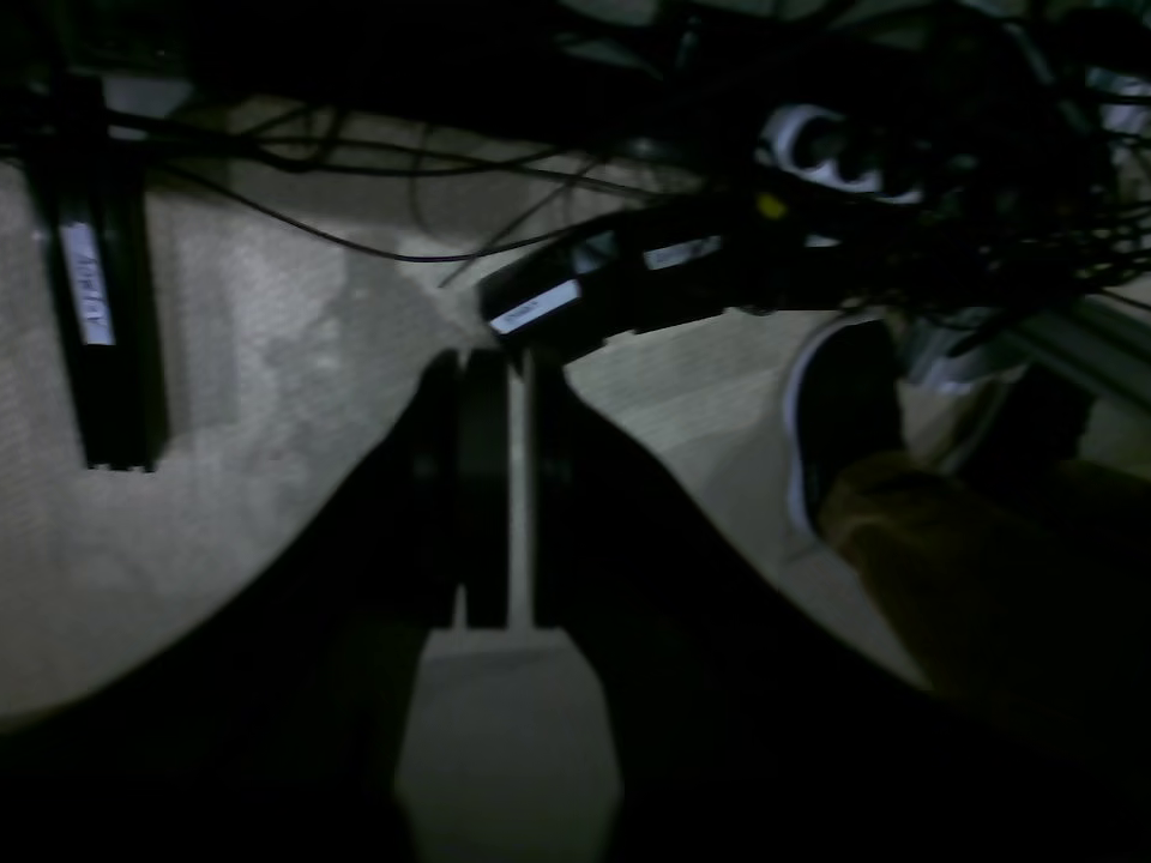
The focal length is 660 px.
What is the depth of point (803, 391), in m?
0.667
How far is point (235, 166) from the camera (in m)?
0.503
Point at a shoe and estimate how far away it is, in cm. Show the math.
Location: (842, 415)
Edges: (782, 428), (900, 421)
Size in pixels = √((900 - 782)² + (428 - 421)²) = 118 px
Real size ≈ 12.1 cm
Distance = focal length · real size / size in pixels = 660 · 12.1 / 118 = 67.7 cm
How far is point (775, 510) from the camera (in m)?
0.773
